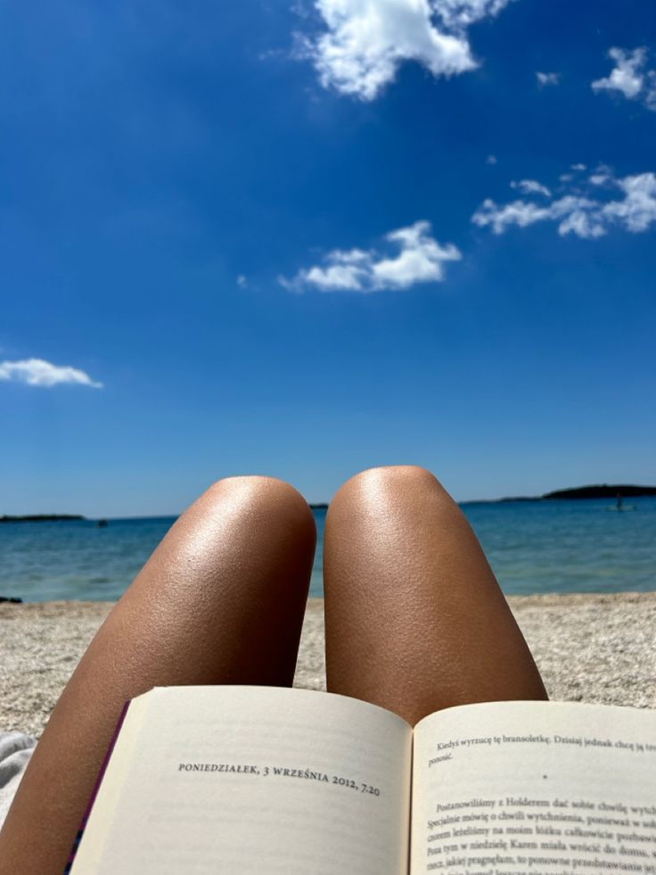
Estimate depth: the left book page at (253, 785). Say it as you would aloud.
Thirty-three centimetres
